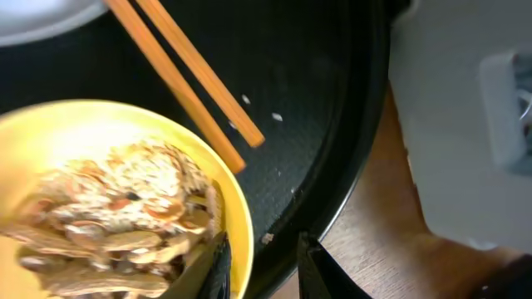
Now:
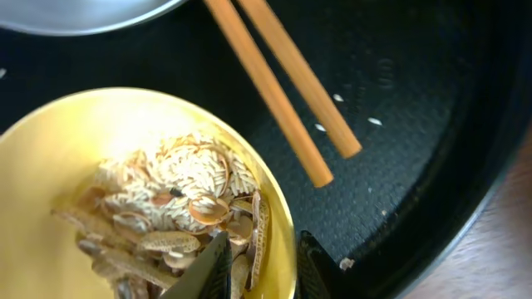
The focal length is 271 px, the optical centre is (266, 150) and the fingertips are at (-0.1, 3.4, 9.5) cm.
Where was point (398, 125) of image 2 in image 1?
[295, 119]
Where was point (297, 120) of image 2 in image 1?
[212, 121]
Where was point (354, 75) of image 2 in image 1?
[257, 81]
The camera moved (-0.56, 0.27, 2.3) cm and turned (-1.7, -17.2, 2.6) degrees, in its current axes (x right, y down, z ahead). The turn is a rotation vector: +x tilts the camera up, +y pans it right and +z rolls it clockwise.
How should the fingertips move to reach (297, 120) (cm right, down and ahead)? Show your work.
In image 1: (212, 121)
Lens distortion: small
With the camera's turn undone = (212, 121) rotated by (1.7, 17.2, -2.6) degrees = (293, 114)
Parallax in y = 114 - 120 = -6 px, too small to triangulate
Depth: about 10.3 cm
Right of the camera = (x - centre x) * depth / focal length = (297 - 266) * 10.3 / 271 = 1.2 cm
Down from the camera = (y - centre y) * depth / focal length = (120 - 150) * 10.3 / 271 = -1.1 cm
Offset = (right, down, depth) - fingertips = (1.2, -1.1, 10.3) - (-0.1, 3.4, 9.5) = (1.3, -4.5, 0.8) cm
If I closed now, would that point be between the fingertips? no
